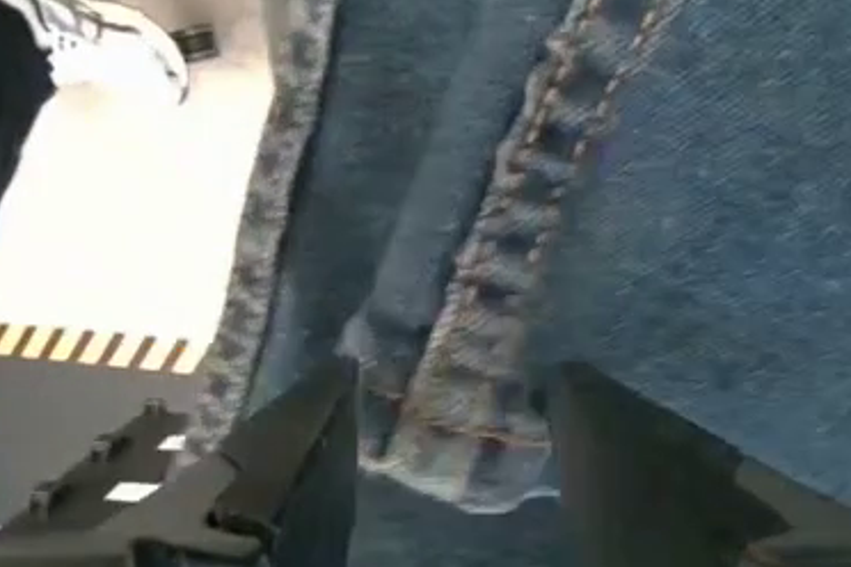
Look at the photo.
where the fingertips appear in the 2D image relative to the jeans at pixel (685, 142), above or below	Below.
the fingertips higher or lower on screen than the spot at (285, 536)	Higher.
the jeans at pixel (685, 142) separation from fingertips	4.8 cm.
